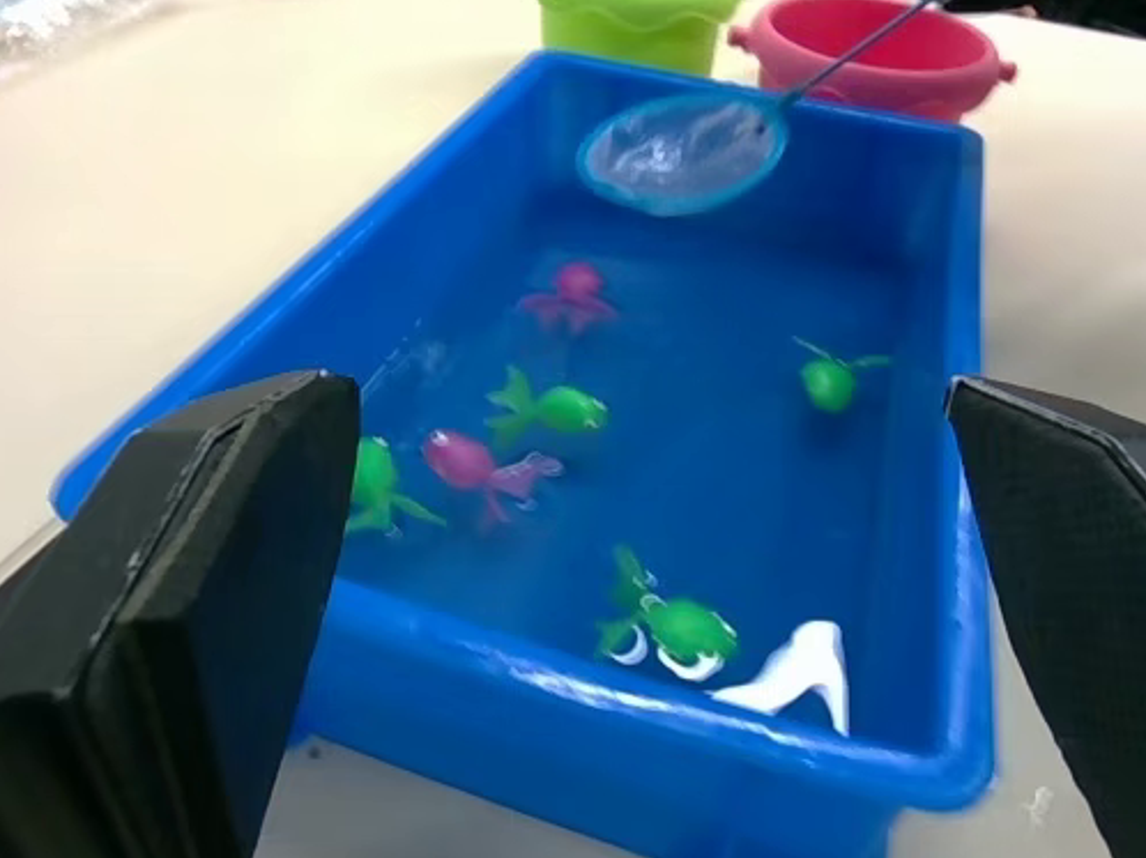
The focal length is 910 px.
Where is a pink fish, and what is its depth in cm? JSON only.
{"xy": [576, 302], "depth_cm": 33.9}
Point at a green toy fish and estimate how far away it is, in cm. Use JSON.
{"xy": [689, 631], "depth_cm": 21.7}
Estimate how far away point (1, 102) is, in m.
0.496
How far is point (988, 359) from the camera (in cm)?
34.9
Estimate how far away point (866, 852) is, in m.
0.158
